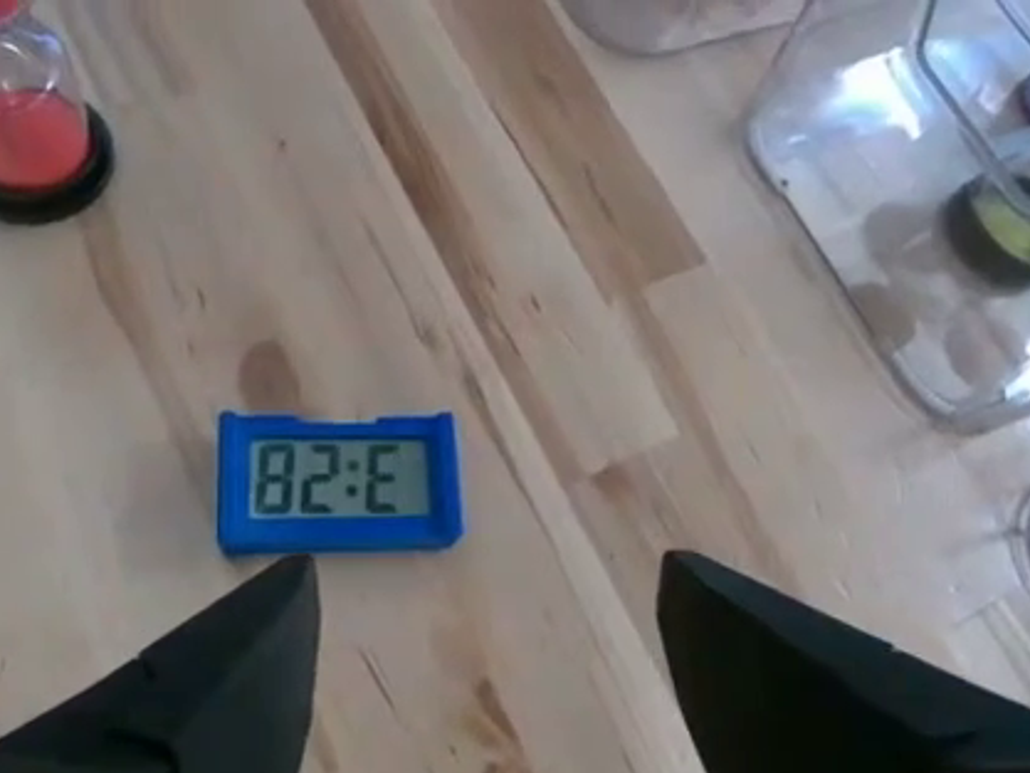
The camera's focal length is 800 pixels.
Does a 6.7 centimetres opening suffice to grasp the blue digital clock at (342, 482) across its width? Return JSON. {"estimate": true}
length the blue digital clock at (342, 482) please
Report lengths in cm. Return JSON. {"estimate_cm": 6.2}
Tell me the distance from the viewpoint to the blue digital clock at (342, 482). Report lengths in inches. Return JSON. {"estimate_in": 8.2}
